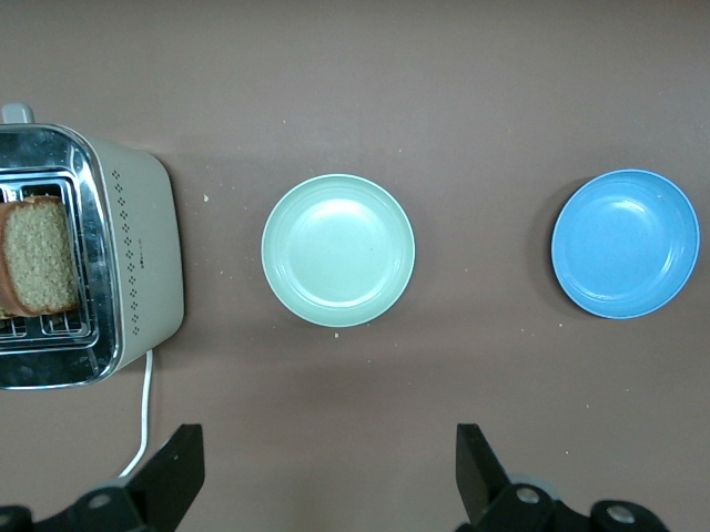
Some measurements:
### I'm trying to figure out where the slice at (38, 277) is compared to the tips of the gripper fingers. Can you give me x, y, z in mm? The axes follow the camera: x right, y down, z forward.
(-273, -56, 212)

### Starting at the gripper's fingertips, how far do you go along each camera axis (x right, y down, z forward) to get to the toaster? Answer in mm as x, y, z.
(-226, -142, 246)

